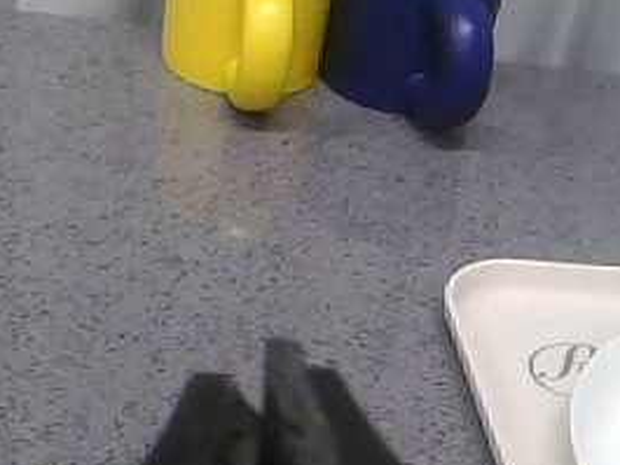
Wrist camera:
how far away is the surface at [609, 176] from the camera in this shot
Report lengths in centimeters. Round it. Answer in a sentence.

Measured from the camera, the surface at [609, 176] is 58 cm away.

Give the depth of the surface at [469, 209] relative to the camera. Report lengths in centimeters. Round it. Answer in a sentence.

From where the picture was taken, the surface at [469, 209] is about 53 cm away.

Range to the surface at [43, 304]? Report lengths in centimeters. Round it. Answer in a sentence.

Along the camera's viewing axis, the surface at [43, 304] is 42 cm out.

The surface at [417, 211] is how far from the camera? Report lengths in centimeters. Round it. Answer in a sentence.

The camera depth at the surface at [417, 211] is 52 cm.

Can you tell how far the surface at [122, 127] is from the camera? Report lengths in centimeters. Round it. Answer in a sentence.

The surface at [122, 127] has a depth from the camera of 55 cm.

Camera distance of the surface at [45, 96]? Report lengths in centimeters. Round it. Answer in a sentence.

In camera coordinates, the surface at [45, 96] has a depth of 56 cm.

Find the depth of the surface at [319, 54]. Report lengths in centimeters. Round it. Answer in a sentence.

The surface at [319, 54] lies at roughly 62 cm from the camera.

